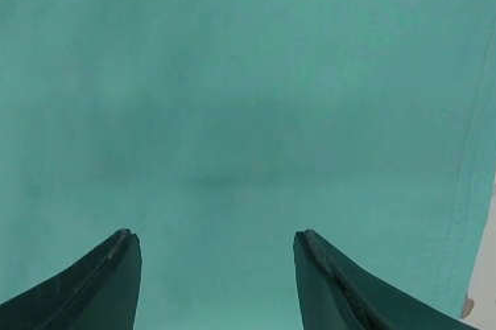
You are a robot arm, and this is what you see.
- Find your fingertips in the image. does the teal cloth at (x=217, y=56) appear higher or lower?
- Higher.
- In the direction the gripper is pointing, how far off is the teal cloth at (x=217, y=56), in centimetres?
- 7.6 centimeters.
